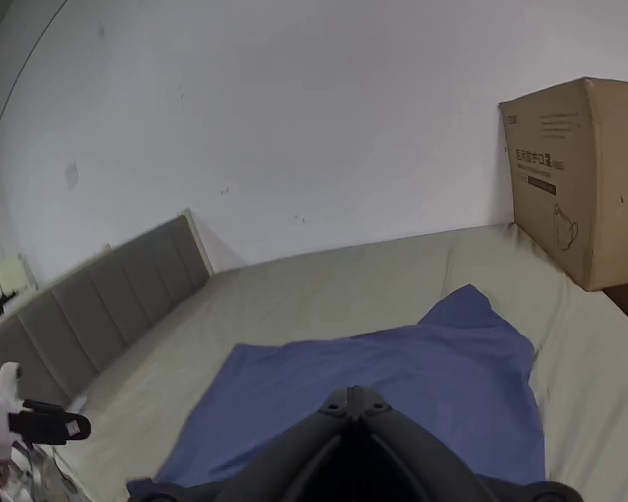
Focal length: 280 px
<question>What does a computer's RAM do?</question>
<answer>It temporarily holds the data and programs the computer is currently using.</answer>
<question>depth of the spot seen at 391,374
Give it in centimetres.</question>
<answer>46.5</answer>
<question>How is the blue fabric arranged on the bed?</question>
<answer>Spread out, mostly flat</answer>
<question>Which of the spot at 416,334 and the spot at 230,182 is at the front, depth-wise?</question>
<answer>spot at 416,334</answer>
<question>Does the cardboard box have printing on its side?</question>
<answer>Yes, there is dark printing on the side of the box.</answer>
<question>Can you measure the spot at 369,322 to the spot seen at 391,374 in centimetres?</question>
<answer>19.1</answer>
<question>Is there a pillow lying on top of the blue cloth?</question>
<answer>No, there is no pillow on the blue cloth.</answer>
